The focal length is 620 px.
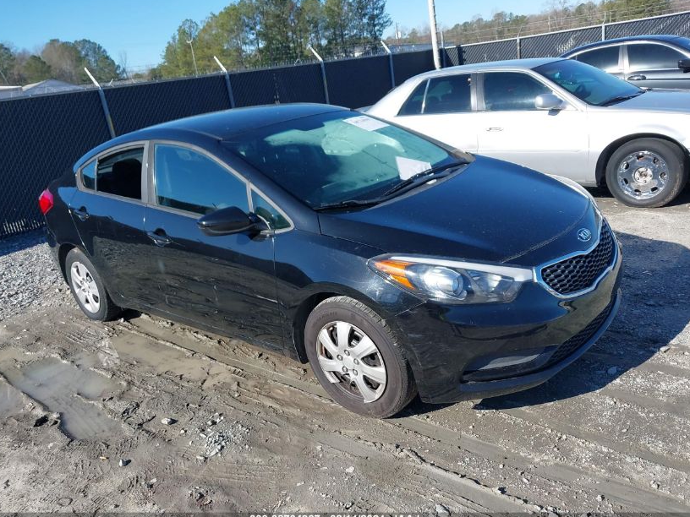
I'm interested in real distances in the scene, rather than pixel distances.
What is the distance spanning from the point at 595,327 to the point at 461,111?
4.69 m

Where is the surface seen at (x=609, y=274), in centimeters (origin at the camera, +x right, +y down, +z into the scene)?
(152, 9, 354)

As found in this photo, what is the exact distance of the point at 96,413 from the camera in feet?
13.5

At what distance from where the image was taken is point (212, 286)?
13.4 feet

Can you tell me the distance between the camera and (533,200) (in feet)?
12.4

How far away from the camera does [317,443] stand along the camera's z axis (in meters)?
3.47

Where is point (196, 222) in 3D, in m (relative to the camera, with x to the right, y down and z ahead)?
(-0.94, -0.23, 3.93)

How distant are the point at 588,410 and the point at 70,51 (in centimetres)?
8928

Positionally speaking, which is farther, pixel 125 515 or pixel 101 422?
pixel 101 422

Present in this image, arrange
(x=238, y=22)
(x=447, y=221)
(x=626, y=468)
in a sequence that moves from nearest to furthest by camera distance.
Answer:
(x=626, y=468) → (x=447, y=221) → (x=238, y=22)

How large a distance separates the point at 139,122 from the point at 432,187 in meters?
10.3

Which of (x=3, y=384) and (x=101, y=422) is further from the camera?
(x=3, y=384)

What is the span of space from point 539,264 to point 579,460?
0.98 m

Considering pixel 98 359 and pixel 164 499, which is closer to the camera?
pixel 164 499

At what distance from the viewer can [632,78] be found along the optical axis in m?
9.59

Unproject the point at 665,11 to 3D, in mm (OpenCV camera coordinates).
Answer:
(16570, -12804, 31929)

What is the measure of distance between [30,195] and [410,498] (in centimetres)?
911

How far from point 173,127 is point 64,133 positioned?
23.7 ft

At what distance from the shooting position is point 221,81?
1512cm

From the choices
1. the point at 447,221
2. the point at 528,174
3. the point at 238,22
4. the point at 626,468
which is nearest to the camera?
the point at 626,468

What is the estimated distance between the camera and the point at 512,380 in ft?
10.5

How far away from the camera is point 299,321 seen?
3683 mm

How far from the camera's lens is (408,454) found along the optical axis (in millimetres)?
3263
